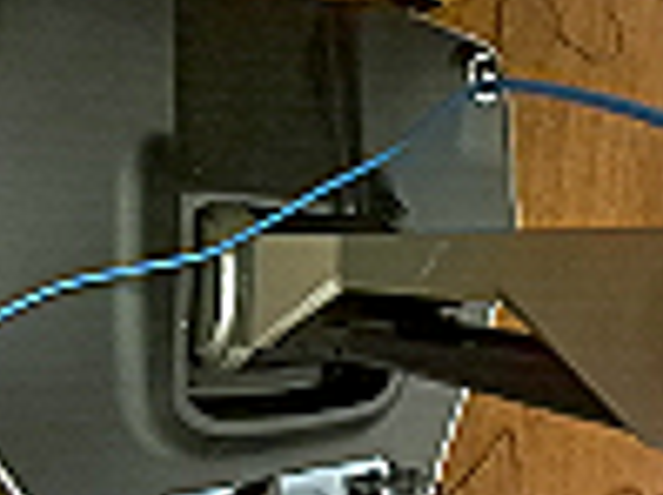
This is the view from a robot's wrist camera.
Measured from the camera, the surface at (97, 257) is 44.4 cm away.
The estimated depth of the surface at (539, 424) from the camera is 120.2 cm.
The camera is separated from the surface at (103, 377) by 43.4 cm.
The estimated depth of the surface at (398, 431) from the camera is 59.3 cm.
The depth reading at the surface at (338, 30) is 63.4 cm.
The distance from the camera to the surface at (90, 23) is 47.0 cm.
